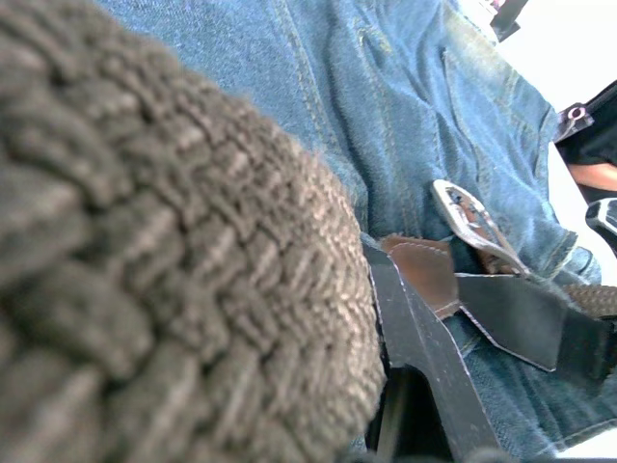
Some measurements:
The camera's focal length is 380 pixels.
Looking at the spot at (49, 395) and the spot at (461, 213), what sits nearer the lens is the spot at (49, 395).
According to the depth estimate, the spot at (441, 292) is 0.117 m from the camera.
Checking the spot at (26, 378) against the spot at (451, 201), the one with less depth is the spot at (26, 378).
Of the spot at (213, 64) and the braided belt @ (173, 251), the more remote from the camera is the spot at (213, 64).
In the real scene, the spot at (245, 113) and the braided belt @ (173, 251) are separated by 0.026 m, point to point.
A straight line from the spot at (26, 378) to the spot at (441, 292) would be 0.106 m long.
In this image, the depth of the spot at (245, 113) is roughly 0.058 m.
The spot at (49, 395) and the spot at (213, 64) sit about 0.123 m from each other.
